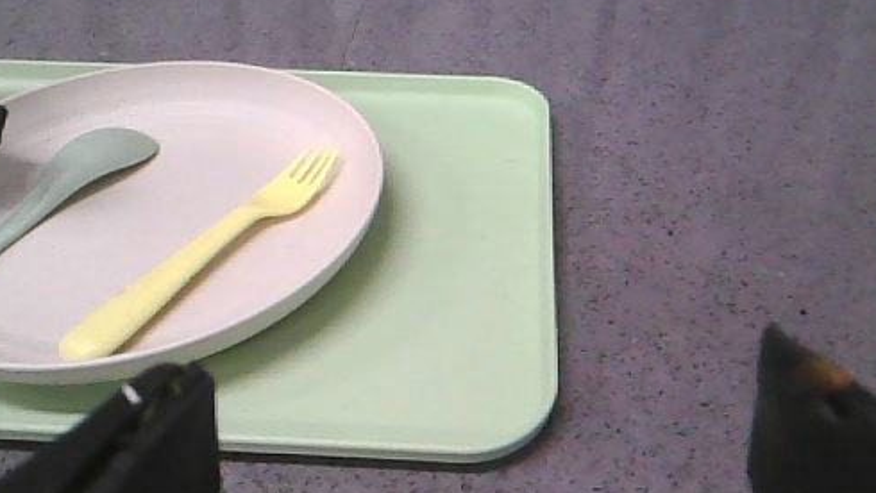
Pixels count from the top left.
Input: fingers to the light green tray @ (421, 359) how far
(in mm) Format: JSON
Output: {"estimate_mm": 242}
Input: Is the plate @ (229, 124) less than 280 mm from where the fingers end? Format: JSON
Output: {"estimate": false}
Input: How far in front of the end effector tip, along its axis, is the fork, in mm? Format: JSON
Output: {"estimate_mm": 217}
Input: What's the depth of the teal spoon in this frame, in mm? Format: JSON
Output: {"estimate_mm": 442}
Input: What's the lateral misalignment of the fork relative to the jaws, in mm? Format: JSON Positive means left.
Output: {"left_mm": 149}
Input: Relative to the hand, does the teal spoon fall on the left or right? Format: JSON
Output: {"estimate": "left"}
